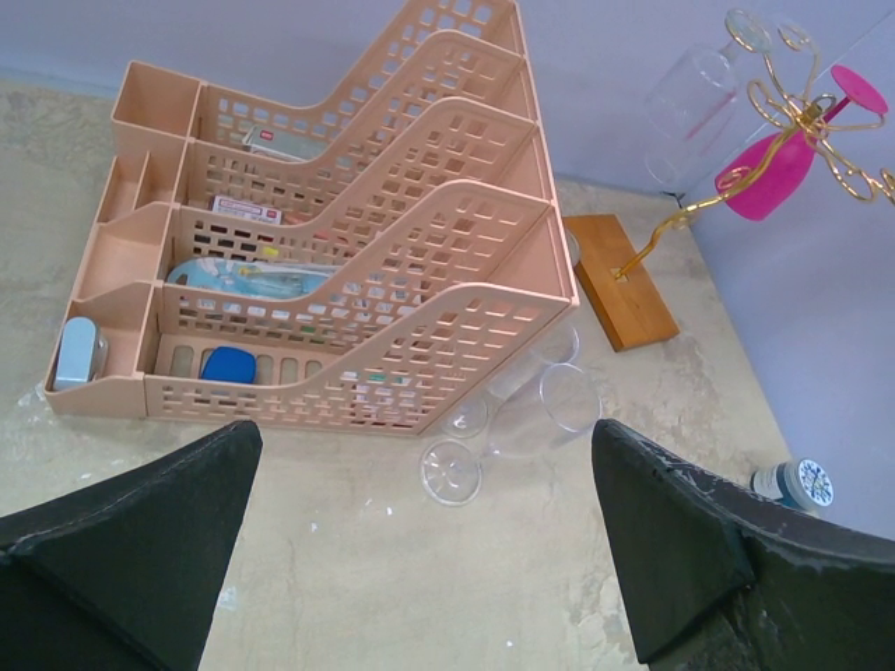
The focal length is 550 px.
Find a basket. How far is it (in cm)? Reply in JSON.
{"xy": [449, 266], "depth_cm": 43.5}
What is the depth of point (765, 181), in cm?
64.0
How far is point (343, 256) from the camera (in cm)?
54.8
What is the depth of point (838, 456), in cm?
76.7
